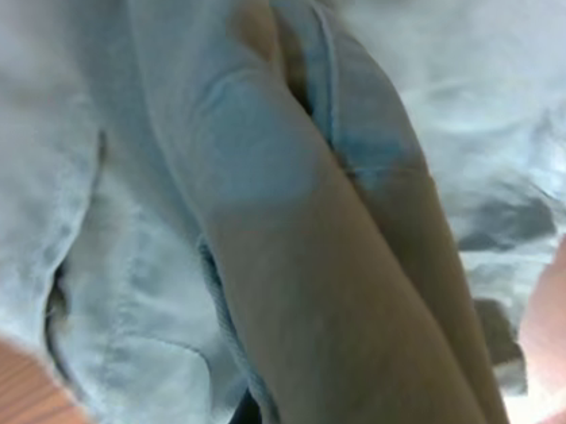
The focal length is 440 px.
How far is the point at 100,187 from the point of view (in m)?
0.247

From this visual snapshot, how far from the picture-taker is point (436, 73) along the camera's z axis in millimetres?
215

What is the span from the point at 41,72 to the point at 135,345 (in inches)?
6.29

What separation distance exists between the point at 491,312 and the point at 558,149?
3.96 inches

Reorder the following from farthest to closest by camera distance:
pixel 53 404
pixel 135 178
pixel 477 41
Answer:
pixel 135 178
pixel 477 41
pixel 53 404

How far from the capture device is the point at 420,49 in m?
0.212

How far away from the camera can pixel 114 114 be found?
0.754ft

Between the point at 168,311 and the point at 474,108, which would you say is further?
the point at 168,311

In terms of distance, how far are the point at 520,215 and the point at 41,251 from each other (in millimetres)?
270

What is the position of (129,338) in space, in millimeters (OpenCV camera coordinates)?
(-92, 76, 267)

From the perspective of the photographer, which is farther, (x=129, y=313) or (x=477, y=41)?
(x=129, y=313)

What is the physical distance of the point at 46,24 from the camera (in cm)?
22.0

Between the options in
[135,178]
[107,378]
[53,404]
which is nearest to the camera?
[53,404]

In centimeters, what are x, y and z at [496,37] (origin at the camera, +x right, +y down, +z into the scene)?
(10.5, -8.6, 21.0)

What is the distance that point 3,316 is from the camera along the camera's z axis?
0.888 ft

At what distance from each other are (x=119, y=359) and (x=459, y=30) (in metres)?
0.266

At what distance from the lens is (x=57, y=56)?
0.225 meters

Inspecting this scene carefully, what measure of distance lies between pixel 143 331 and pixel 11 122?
13.6 centimetres

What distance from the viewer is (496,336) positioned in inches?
10.11

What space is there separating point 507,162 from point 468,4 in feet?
0.273

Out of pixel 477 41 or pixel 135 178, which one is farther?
pixel 135 178

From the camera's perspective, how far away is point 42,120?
9.38 inches

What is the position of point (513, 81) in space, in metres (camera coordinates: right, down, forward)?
(0.118, -0.066, 0.216)
